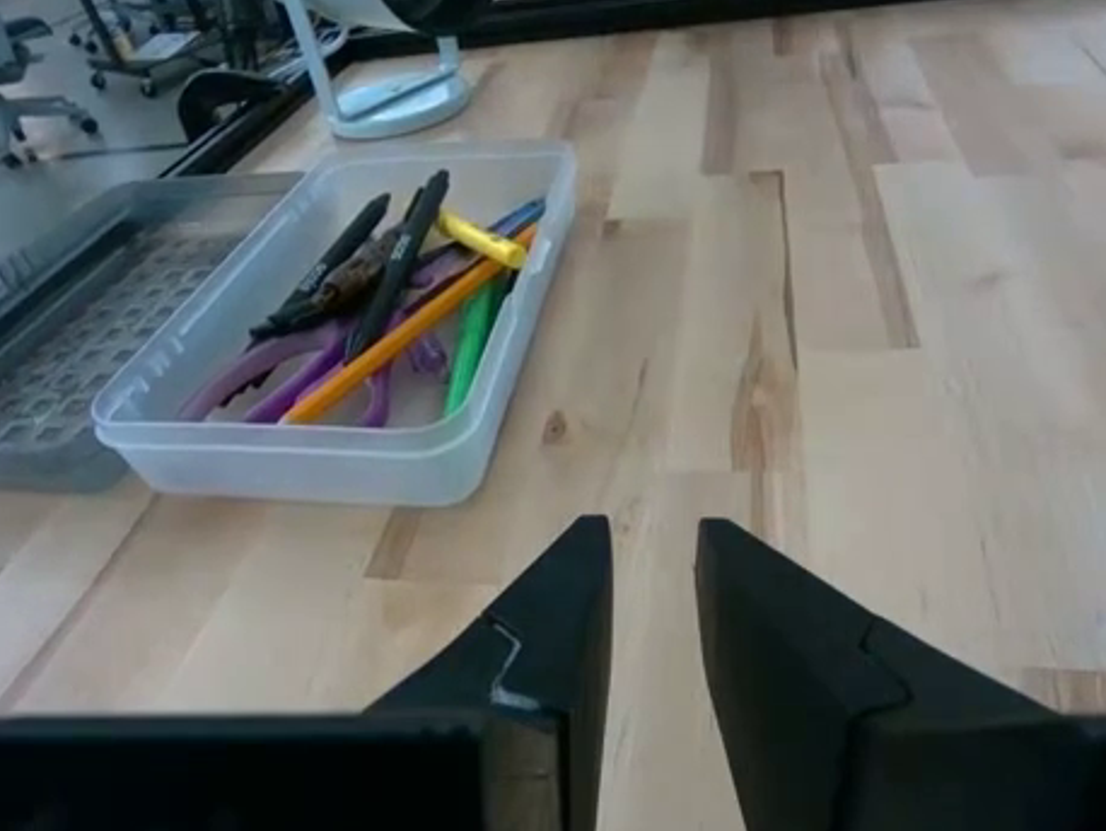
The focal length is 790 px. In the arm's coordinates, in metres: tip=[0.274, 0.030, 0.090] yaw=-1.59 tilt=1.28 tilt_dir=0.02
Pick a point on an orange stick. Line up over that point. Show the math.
Orange stick: at (351, 373)
Going straight down, the gripper lands: below the image
Gap right in the image ≈ -0.105 m
Gap up in the image ≈ 0.162 m
Image right, in the arm's axes = (cos(yaw), sin(yaw)) = (cos(-1.59), sin(-1.59)) = (-0.019, -1.000)
Image up, in the arm's axes = (-sin(yaw), cos(yaw)) = (1.000, -0.019)
Move = gap right * image right + gap up * image up = -0.105 * (-0.019, -1.000) + 0.162 * (1.000, -0.019) = (0.164, 0.102) m
New position = tip + move = (0.274, 0.030) + (0.164, 0.102) = (0.438, 0.132) m
Length of the move = sqrt(0.164^2 + 0.102^2) = 0.193 m
Lined up to begin with (within 0.02 m)? 0.193 >= 0.02, so no
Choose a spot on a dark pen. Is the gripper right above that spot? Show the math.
Dark pen: at (421, 213)
Going straight down, the gripper lands: below the image
Gap right in the image ≈ -0.089 m
Gap up in the image ≈ 0.249 m
Image right, in the arm's axes = (cos(yaw), sin(yaw)) = (cos(-1.59), sin(-1.59)) = (-0.019, -1.000)
Image up, in the arm's axes = (-sin(yaw), cos(yaw)) = (1.000, -0.019)
Move = gap right * image right + gap up * image up = -0.089 * (-0.019, -1.000) + 0.249 * (1.000, -0.019) = (0.251, 0.084) m
New position = tip + move = (0.274, 0.030) + (0.251, 0.084) = (0.525, 0.114) m
Length of the move = sqrt(0.251^2 + 0.084^2) = 0.265 m
Lined up (within 0.02 m)? 0.265 >= 0.02, so no
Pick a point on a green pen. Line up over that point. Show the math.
Green pen: at (474, 312)
Going straight down, the gripper lands: below the image
Gap right in the image ≈ -0.065 m
Gap up in the image ≈ 0.201 m
Image right, in the arm's axes = (cos(yaw), sin(yaw)) = (cos(-1.59), sin(-1.59)) = (-0.019, -1.000)
Image up, in the arm's axes = (-sin(yaw), cos(yaw)) = (1.000, -0.019)
Move = gap right * image right + gap up * image up = -0.065 * (-0.019, -1.000) + 0.201 * (1.000, -0.019) = (0.202, 0.061) m
New position = tip + move = (0.274, 0.030) + (0.202, 0.061) = (0.476, 0.091) m
Length of the move = sqrt(0.202^2 + 0.061^2) = 0.211 m
Lined up to begin with (within 0.02 m)? 0.211 >= 0.02, so no
